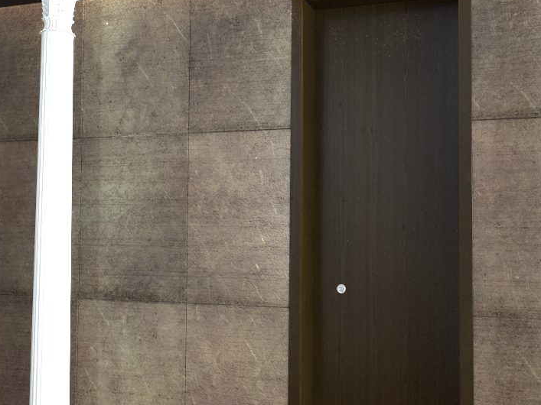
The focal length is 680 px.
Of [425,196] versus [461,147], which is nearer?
[461,147]

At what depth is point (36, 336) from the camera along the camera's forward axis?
157 inches

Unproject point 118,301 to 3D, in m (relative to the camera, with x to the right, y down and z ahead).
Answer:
(-0.93, 0.60, 4.18)

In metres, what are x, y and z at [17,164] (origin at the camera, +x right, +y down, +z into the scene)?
(-1.64, -0.25, 4.50)

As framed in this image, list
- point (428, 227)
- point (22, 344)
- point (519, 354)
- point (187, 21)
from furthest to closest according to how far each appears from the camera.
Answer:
point (22, 344), point (187, 21), point (428, 227), point (519, 354)

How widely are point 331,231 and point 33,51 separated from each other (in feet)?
7.51

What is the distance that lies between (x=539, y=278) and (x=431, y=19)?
1.55 m

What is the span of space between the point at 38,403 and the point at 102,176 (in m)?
1.38

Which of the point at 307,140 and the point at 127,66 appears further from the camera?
the point at 127,66

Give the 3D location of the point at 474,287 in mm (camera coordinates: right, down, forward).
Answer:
(1041, 435, 3419)

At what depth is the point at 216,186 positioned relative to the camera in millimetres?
3970

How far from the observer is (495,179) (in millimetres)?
3403

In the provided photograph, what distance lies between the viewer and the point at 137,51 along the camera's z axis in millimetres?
4205

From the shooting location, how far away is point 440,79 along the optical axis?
3758mm

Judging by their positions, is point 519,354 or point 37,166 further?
point 37,166

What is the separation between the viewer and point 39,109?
4.09 metres

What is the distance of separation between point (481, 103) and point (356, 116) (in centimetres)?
75

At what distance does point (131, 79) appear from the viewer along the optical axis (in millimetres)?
4208

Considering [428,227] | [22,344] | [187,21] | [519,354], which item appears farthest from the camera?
[22,344]

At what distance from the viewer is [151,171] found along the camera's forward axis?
13.5 ft

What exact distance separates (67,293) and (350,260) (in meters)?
1.68

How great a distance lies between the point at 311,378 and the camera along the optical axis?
3.93m

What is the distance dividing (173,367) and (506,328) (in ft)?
6.25
